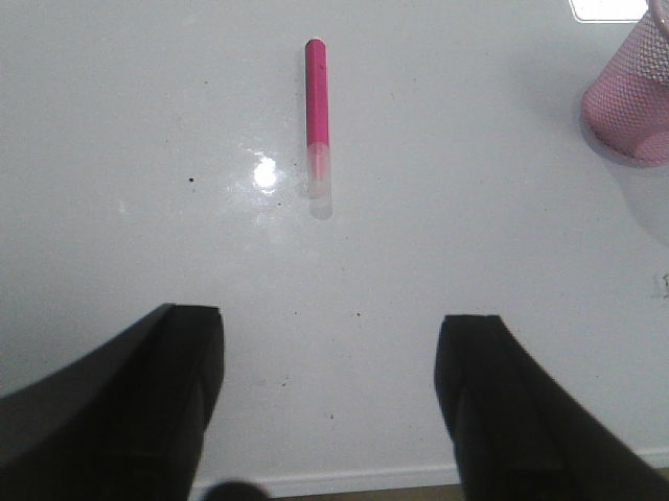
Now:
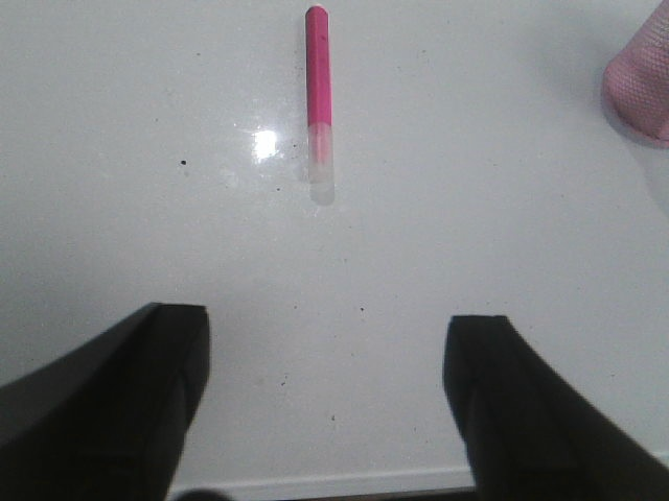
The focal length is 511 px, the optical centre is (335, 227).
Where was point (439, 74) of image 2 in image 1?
[429, 100]
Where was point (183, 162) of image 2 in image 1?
[190, 180]
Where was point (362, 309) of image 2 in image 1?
[358, 315]
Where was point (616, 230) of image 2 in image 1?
[596, 241]
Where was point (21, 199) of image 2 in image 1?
[38, 214]
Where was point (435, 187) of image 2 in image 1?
[426, 202]
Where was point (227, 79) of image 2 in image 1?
[232, 105]
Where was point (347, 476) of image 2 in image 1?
[345, 473]
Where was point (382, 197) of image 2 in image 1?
[376, 212]
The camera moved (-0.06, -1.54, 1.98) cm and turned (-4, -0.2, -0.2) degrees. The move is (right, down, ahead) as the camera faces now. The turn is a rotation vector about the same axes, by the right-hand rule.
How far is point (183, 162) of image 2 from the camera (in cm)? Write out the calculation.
Match in image 1: (190, 180)
Lens distortion: small
Corrected for the turn = (190, 180) rotated by (4, 0.2, 0.2) degrees = (191, 143)
Parallax in y = 143 - 162 = -19 px
Pixels from centre = 143 - 227 = -84 px
Depth = (focal length * move down - pixels from centre * move ahead) / parallax = (511 * (-1.54) - (-84) * 1.98) / (-19) = (-786.94 - (-166.32)) / (-19) = -620.62 / (-19) = 32.7 cm
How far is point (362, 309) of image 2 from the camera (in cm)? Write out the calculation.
Match in image 1: (358, 315)
Lens distortion: small
Corrected for the turn = (358, 315) rotated by (4, 0.2, 0.2) degrees = (359, 279)
Parallax in y = 279 - 309 = -30 px
Pixels from centre = 279 - 227 = 52 px
Depth = (focal length * move down - pixels from centre * move ahead) / parallax = (511 * (-1.54) - 52 * 1.98) / (-30) = (-786.94 - 102.96) / (-30) = -889.9 / (-30) = 29.7 cm
